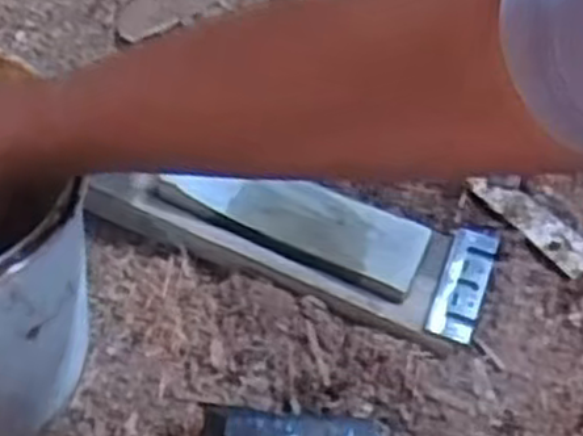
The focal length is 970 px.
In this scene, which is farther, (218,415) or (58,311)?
(218,415)

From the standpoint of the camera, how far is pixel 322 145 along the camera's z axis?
0.37m

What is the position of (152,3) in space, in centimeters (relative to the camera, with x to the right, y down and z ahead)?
(-11.6, -18.1, 80.6)

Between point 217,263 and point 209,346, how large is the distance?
5.8 centimetres

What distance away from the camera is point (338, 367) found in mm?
596

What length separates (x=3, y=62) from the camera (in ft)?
1.69

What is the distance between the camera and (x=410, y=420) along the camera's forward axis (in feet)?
1.93

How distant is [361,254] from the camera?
0.62 m

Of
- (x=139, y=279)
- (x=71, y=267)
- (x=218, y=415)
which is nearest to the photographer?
(x=71, y=267)

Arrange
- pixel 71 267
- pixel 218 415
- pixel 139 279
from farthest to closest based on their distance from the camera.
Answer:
pixel 139 279
pixel 218 415
pixel 71 267

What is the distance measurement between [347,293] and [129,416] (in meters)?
0.16

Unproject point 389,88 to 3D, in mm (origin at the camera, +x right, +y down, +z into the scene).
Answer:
(35, -46, 352)

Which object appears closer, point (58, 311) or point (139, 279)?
point (58, 311)

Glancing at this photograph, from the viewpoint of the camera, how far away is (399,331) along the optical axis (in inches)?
24.04

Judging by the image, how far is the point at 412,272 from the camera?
625mm

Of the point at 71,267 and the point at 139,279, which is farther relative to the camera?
the point at 139,279

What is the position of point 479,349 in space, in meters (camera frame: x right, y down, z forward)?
(0.117, 0.083, 0.626)

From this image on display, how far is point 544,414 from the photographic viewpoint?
23.85 inches

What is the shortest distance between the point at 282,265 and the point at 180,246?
72mm

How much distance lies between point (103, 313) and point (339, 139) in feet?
1.01

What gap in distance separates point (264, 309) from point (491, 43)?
0.32 meters

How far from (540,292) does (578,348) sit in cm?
4.4

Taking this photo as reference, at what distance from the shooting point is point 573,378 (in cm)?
62.0
